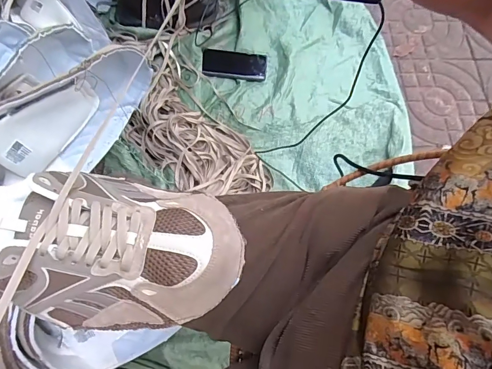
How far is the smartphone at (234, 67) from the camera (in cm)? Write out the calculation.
Opposite edges: (202, 61), (266, 69)
True size across the view ≈ 16.4 cm
Size in pixels = √((266 - 202)² + (69 - 61)²) = 64 px
Focal length ≈ 370 px
Depth = focal length × true size / size in pixels = 370 × 16.4 / 64 = 94.8 cm
